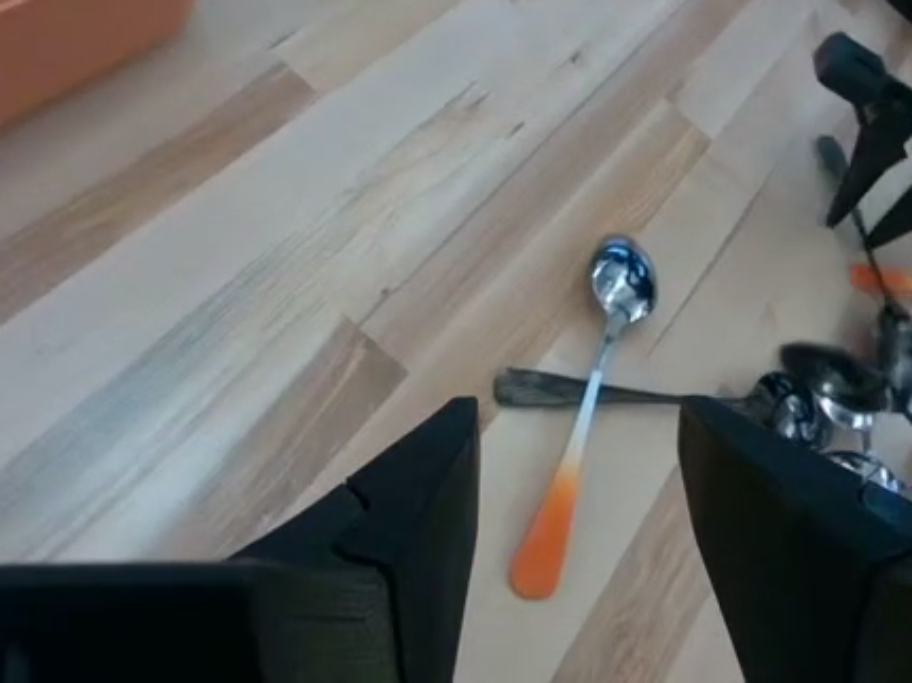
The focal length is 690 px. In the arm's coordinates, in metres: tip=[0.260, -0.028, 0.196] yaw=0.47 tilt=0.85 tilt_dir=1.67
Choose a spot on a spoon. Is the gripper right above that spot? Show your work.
Spoon: at (623, 273)
Spot straight below the gripper: (356, 547)
Offset right in the image ≈ 0.128 m
Offset up in the image ≈ 0.145 m
Image right, in the arm's axes = (cos(yaw), sin(yaw)) = (cos(0.47), sin(0.47)) = (0.892, 0.453)
Image up, in the arm's axes = (-sin(yaw), cos(yaw)) = (-0.453, 0.892)
Move = offset right · image right + offset up · image up = 0.128 · (0.892, 0.453) + 0.145 · (-0.453, 0.892) = (0.048, 0.187) m
New position = tip + move = (0.260, -0.028) + (0.048, 0.187) = (0.308, 0.159) m
Length of the move = √(0.048² + 0.187²) = 0.193 m
Lined up (within 0.02 m)? 0.193 ≥ 0.02, so no
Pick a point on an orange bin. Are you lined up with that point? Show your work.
Orange bin: at (30, 30)
Spot straight below the gripper: (356, 547)
Offset right in the image ≈ -0.146 m
Offset up in the image ≈ 0.171 m
Image right, in the arm's axes = (cos(yaw), sin(yaw)) = (cos(0.47), sin(0.47)) = (0.892, 0.453)
Image up, in the arm's axes = (-sin(yaw), cos(yaw)) = (-0.453, 0.892)
Move = offset right · image right + offset up · image up = -0.146 · (0.892, 0.453) + 0.171 · (-0.453, 0.892) = (-0.208, 0.086) m
New position = tip + move = (0.260, -0.028) + (-0.208, 0.086) = (0.052, 0.058) m
Length of the move = √((-0.208)² + 0.086²) = 0.225 m
Lined up (within 0.02 m)? 0.225 ≥ 0.02, so no
